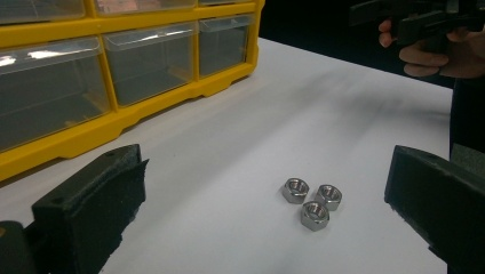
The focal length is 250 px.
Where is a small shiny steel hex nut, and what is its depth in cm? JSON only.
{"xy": [328, 194], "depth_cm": 22.0}
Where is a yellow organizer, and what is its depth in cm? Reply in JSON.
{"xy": [71, 51], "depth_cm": 20.5}
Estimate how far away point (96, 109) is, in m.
0.256
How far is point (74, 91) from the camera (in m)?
0.232
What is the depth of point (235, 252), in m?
0.184
